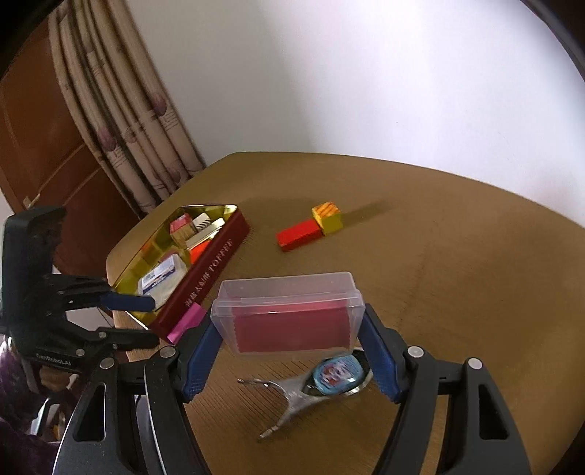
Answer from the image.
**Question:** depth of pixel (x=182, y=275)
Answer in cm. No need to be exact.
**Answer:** 29

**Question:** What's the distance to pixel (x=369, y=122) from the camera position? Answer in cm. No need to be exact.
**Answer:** 35

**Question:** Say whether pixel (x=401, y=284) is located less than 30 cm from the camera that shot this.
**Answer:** Yes

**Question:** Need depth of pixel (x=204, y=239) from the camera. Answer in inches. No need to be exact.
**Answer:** 14

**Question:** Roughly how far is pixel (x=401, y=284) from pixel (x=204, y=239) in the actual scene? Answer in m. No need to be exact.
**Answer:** 0.30

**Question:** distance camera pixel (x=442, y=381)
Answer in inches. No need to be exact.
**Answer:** 2

